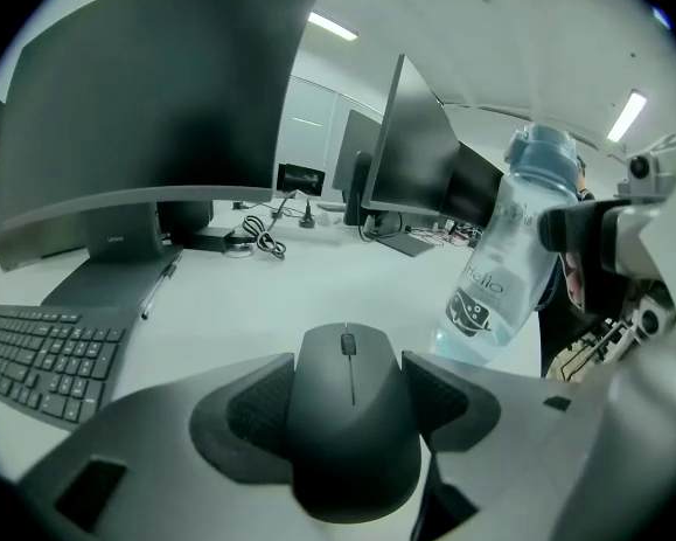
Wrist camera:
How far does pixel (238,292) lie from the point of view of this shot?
215 millimetres.
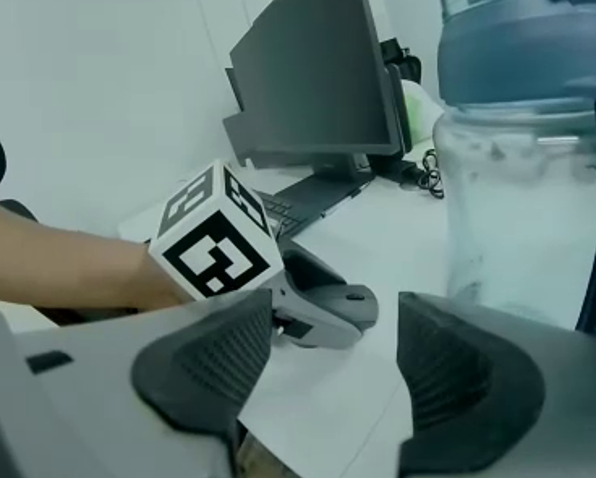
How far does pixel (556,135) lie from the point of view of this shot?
35 millimetres.
